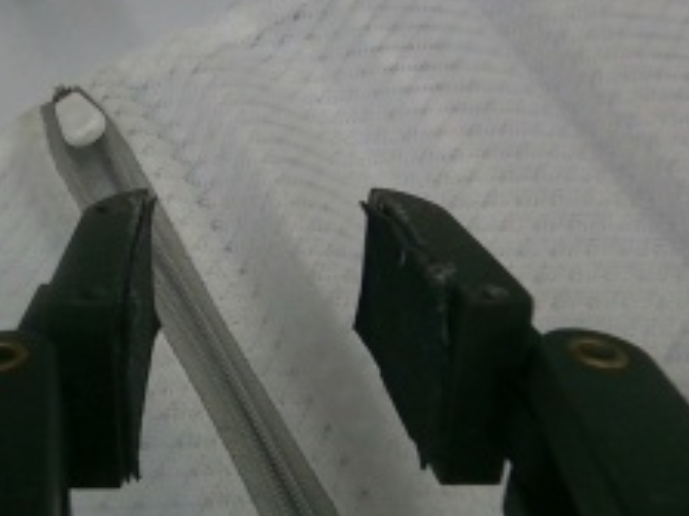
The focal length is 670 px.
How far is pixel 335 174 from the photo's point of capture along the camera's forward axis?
16.2cm

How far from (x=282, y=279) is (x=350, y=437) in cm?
3.6

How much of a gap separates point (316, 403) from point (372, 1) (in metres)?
0.107

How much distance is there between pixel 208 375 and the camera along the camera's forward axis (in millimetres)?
146

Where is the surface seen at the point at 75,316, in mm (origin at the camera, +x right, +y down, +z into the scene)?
(-29, 6, 68)

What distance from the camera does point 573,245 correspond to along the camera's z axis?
0.159m

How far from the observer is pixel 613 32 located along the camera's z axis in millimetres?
178

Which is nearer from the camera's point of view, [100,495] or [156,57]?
[100,495]

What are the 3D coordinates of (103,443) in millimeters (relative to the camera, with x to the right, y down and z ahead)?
(-26, 20, 71)

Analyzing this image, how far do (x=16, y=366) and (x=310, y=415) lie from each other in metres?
0.085

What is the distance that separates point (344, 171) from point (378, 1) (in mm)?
52

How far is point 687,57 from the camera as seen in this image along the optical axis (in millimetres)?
176

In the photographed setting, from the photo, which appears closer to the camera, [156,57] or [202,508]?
[202,508]

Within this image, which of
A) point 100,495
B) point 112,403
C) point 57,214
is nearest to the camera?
point 112,403

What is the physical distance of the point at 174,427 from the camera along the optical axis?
0.142 m

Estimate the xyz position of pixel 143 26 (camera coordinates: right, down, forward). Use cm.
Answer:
(-5.6, -6.5, 18.0)

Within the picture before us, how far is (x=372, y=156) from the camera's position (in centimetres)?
16.6

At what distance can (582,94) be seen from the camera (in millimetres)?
172

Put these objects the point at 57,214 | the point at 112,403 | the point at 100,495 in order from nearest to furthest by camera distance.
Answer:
the point at 112,403 < the point at 100,495 < the point at 57,214

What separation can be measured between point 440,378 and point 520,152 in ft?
0.322

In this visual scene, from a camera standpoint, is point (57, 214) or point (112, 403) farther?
point (57, 214)

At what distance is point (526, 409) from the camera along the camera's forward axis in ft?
0.255

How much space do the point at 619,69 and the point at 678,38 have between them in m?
0.017
